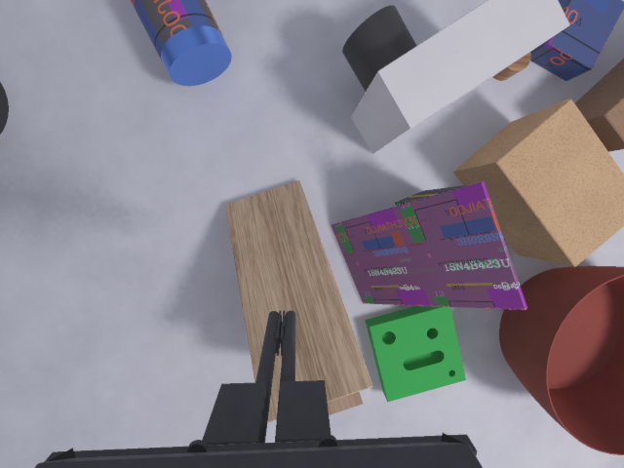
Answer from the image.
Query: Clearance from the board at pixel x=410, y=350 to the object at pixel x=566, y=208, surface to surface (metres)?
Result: 0.10 meters
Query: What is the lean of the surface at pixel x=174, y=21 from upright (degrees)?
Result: 87°
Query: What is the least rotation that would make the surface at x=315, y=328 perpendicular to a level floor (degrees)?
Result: 54°
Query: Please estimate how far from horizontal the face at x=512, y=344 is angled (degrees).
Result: 78°
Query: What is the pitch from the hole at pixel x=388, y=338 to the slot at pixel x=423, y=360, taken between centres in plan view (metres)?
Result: 0.05 meters
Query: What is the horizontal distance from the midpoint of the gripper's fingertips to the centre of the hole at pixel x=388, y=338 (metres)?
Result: 0.13 meters
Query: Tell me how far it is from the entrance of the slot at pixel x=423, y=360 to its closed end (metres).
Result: 0.01 meters
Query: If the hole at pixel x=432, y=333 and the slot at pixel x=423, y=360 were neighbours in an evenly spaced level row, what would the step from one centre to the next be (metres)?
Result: 0.03 meters
